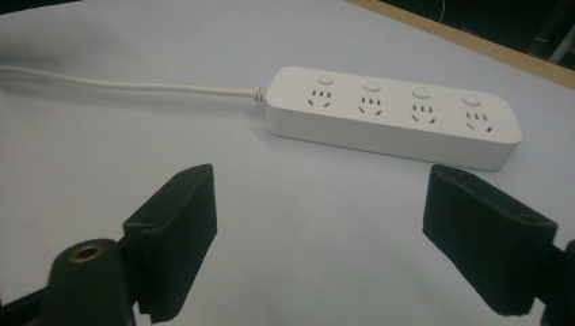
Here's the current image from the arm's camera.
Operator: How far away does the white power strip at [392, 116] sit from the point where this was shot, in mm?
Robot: approximately 231 millimeters
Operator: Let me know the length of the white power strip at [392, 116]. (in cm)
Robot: approximately 19.7 centimeters
